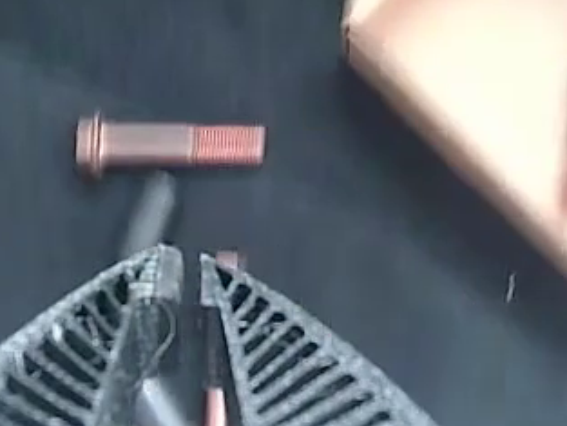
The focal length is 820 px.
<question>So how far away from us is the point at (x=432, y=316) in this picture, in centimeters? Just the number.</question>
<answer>32.7</answer>
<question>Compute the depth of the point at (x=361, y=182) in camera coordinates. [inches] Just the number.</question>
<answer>13.2</answer>
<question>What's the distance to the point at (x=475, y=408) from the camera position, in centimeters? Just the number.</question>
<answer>32.1</answer>
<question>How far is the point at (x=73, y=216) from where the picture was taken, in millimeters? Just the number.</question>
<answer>340</answer>
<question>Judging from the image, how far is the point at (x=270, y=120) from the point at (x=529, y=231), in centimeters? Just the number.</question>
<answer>10.8</answer>
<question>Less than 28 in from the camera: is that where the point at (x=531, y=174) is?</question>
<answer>yep</answer>
